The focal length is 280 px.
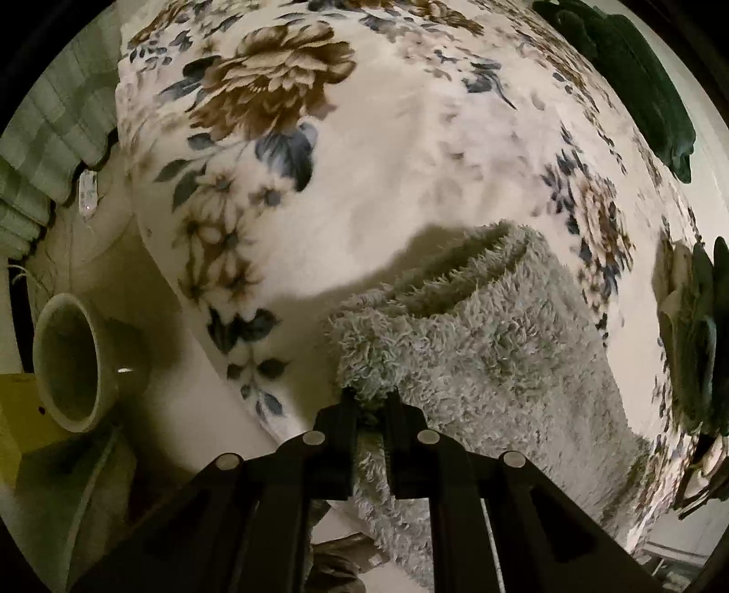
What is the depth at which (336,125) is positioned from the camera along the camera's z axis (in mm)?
172

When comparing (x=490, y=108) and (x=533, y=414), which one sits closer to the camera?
(x=533, y=414)

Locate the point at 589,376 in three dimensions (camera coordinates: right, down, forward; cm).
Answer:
(17.9, 5.7, 15.9)

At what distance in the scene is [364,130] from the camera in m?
0.173

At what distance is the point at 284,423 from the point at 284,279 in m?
0.084

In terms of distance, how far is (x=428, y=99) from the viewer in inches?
7.16

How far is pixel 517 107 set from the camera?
206 mm

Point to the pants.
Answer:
(479, 347)

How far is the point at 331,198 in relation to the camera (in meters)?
0.166

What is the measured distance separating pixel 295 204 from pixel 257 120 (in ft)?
0.265

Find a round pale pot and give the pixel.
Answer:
(69, 361)

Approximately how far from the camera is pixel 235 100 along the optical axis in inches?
6.30

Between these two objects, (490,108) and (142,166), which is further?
(490,108)

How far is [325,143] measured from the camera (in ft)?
0.555

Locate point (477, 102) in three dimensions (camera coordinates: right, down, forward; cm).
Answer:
(10.9, -18.9, 19.5)

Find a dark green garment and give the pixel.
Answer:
(638, 78)

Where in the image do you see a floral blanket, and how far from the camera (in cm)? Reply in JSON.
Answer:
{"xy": [365, 183], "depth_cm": 16.9}

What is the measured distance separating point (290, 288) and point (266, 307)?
0.057 feet

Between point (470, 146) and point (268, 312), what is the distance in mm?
194

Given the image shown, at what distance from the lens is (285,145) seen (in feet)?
0.535
